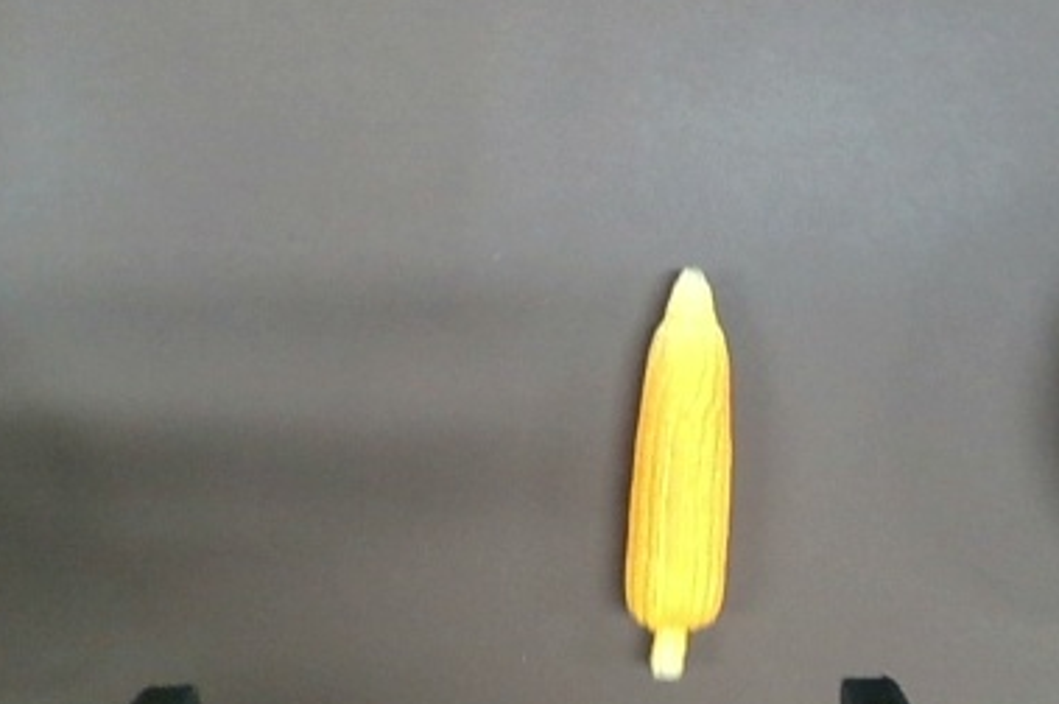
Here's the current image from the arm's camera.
The breadth of the corn is about 5 cm.
The longest visible dimension of the corn is 21 cm.
